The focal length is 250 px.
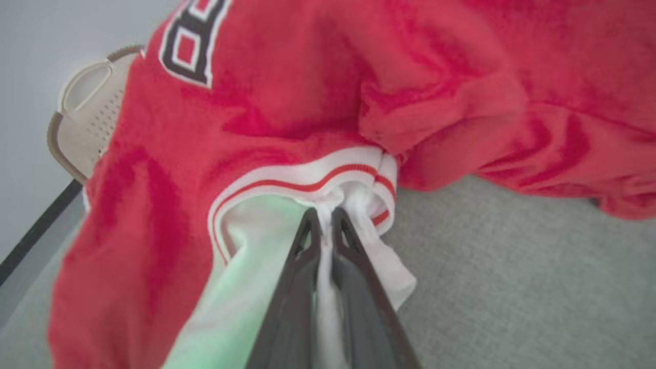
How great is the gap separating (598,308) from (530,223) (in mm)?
52

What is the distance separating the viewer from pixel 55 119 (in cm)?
40.2

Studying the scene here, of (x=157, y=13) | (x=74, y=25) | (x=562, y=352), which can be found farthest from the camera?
(x=157, y=13)

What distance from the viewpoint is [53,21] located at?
341 millimetres

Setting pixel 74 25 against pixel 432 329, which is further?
pixel 74 25

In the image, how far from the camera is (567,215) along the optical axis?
0.456ft

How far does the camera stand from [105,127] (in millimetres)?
450

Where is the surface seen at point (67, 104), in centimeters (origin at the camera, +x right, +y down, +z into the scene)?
(-44.6, -12.8, 41.1)

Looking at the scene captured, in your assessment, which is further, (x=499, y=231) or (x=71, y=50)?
(x=71, y=50)

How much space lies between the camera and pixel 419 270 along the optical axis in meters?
0.13

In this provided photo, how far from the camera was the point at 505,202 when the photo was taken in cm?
14.1

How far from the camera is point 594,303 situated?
0.12 meters

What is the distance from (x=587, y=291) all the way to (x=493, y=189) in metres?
0.07

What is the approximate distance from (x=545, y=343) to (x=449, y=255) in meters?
0.06

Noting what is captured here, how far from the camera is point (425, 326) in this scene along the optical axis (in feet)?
0.39

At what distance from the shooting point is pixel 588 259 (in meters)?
0.13

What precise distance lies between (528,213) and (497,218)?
19 millimetres

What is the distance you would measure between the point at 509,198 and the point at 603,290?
0.07 m

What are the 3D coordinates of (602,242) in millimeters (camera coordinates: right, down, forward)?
(155, 36, 133)

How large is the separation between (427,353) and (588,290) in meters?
0.09

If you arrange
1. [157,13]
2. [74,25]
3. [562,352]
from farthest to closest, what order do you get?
1. [157,13]
2. [74,25]
3. [562,352]

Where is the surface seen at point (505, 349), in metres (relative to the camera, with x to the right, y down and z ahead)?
(0.085, 0.081, 0.115)

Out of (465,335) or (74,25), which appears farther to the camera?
(74,25)
